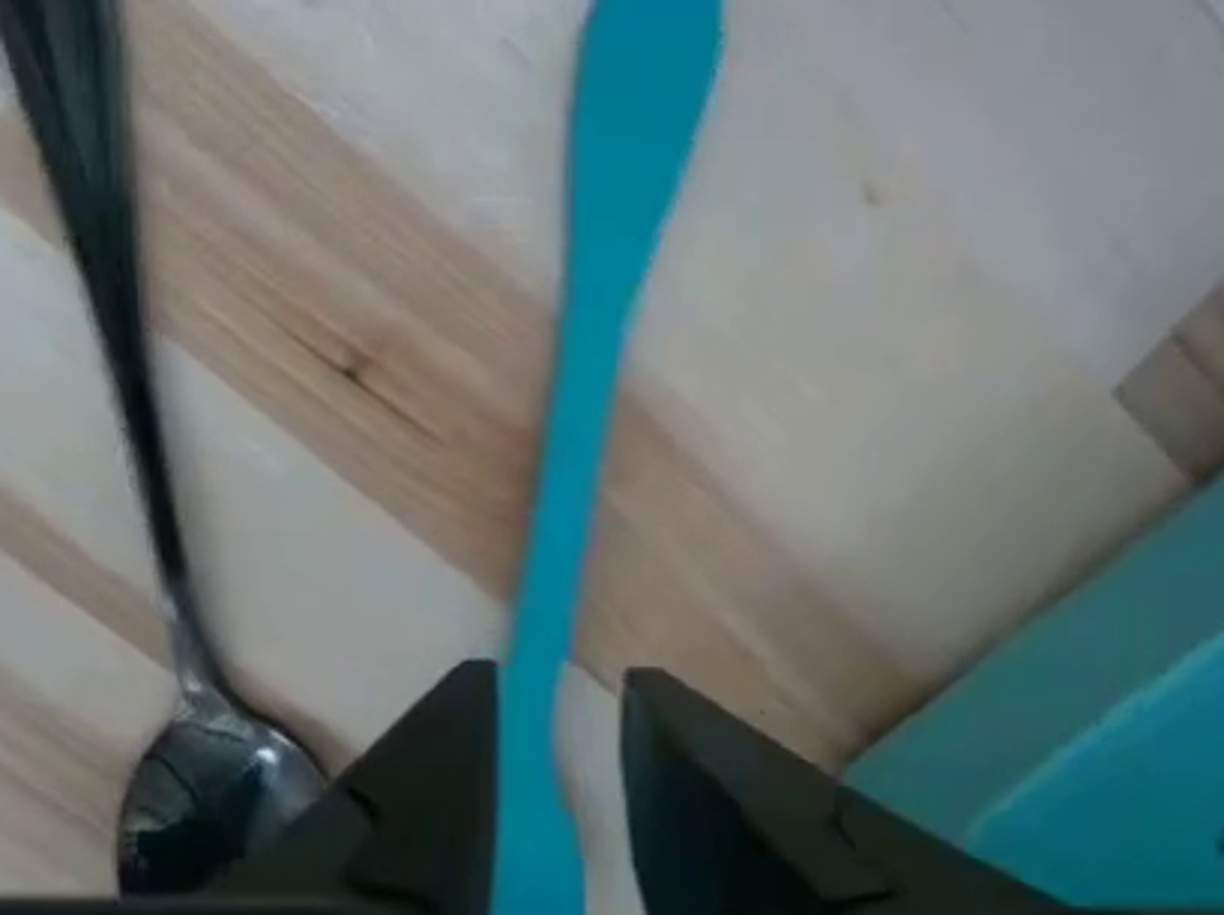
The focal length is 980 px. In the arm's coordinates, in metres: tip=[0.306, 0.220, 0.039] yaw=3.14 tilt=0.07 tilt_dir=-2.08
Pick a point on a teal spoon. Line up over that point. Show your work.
Teal spoon: pixel (570, 447)
Going straight down, the gripper lands at: (530, 566)
Offset right in the image: about 0.006 m
Offset up in the image: about 0.019 m
Image right, in the arm's axes = (cos(yaw), sin(yaw)) = (cos(3.14), sin(3.14)) = (-1.000, 0.002)
Image up, in the arm's axes = (-sin(yaw), cos(yaw)) = (-0.002, -1.000)
Move = offset right * image right + offset up * image up = 0.006 * (-1.000, 0.002) + 0.019 * (-0.002, -1.000) = (-0.006, -0.019) m
Target = tip + move = (0.306, 0.220) + (-0.006, -0.019) = (0.300, 0.201) m
Distance to move = sqrt((-0.006)^2 + (-0.019)^2) = 0.01992 m
Lined up before the move (within 0.02 m)? 0.01992 < 0.02, so yes
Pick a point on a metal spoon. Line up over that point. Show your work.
Metal spoon: pixel (130, 420)
Going straight down, the gripper lands at: (530, 566)
Offset right in the image: about -0.060 m
Offset up in the image: about 0.024 m
Image right, in the arm's axes = (cos(yaw), sin(yaw)) = (cos(3.14), sin(3.14)) = (-1.000, 0.002)
Image up, in the arm's axes = (-sin(yaw), cos(yaw)) = (-0.002, -1.000)
Move = offset right * image right + offset up * image up = -0.060 * (-1.000, 0.002) + 0.024 * (-0.002, -1.000) = (0.060, -0.024) m
Target = tip + move = (0.306, 0.220) + (0.060, -0.024) = (0.366, 0.196) m
Distance to move = sqrt(0.060^2 + (-0.024)^2) = 0.065 m
Lined up before the move (within 0.02 m)? 0.065 >= 0.02, so no
